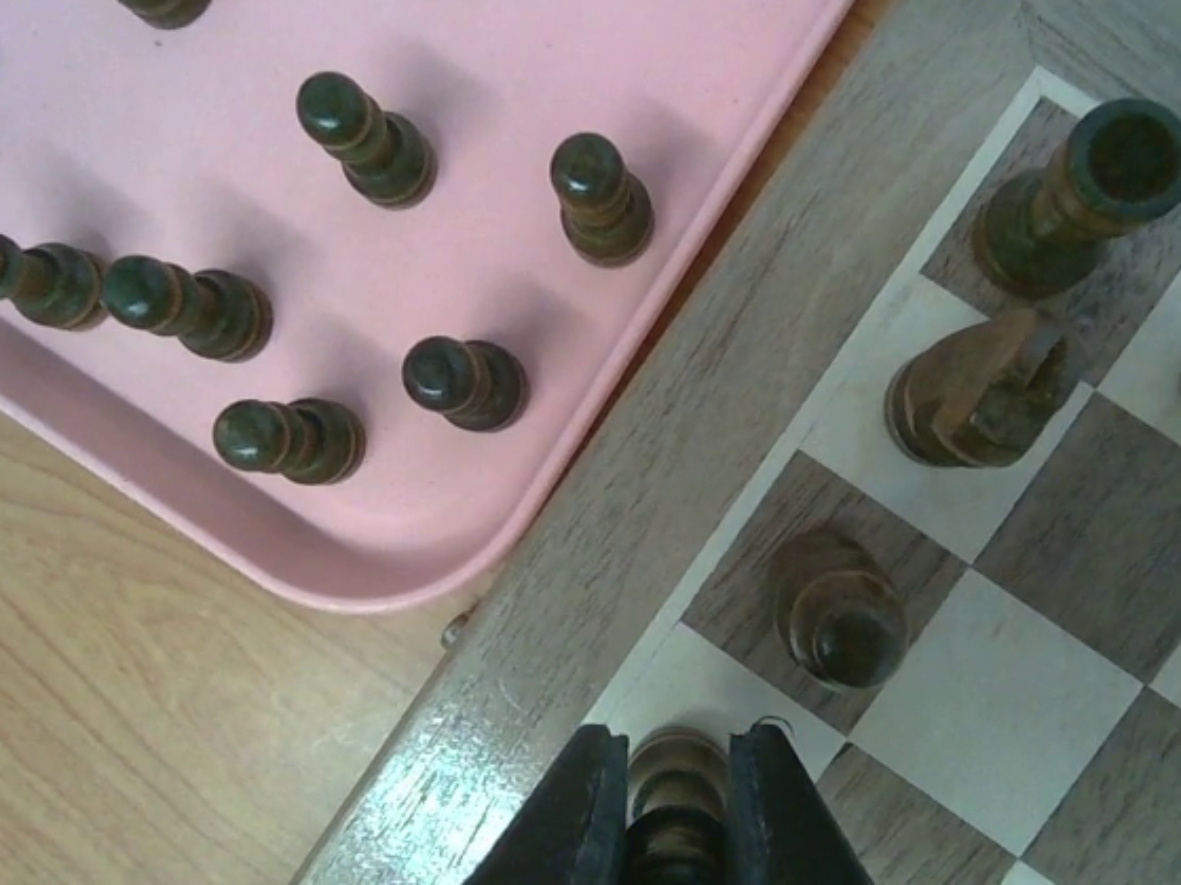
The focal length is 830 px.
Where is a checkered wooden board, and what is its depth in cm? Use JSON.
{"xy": [1091, 784], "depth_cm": 11.7}
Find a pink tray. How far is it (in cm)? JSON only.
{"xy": [144, 140], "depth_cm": 15.1}
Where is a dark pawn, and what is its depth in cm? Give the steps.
Pixel: (387, 157)
Opposite edges: (307, 80), (424, 197)
Apparent size = √((424 - 307)² + (197 - 80)²) = 165 px
Physical size ≈ 2.7 cm
Depth = focal length × physical size / apparent size = 830 × 2.7 / 165 = 13.6 cm
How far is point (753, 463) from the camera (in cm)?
12.1
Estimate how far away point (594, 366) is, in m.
0.144
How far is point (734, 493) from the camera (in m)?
0.121
